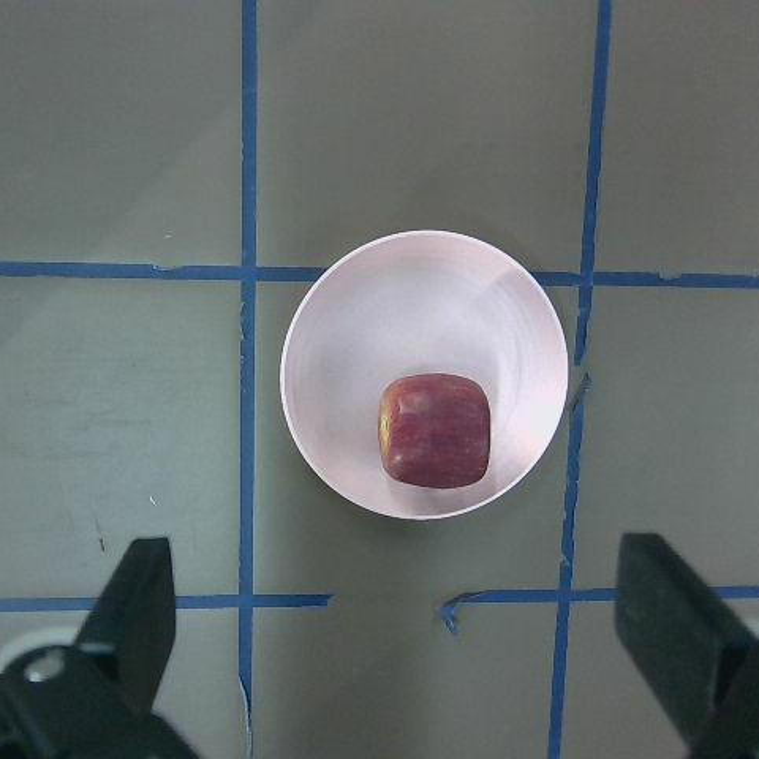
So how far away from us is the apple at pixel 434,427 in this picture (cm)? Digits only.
44.7
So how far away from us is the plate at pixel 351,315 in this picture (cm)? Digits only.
50.6
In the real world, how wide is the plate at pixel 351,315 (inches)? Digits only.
7.7
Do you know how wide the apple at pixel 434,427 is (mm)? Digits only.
69
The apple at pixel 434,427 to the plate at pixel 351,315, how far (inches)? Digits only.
4.1
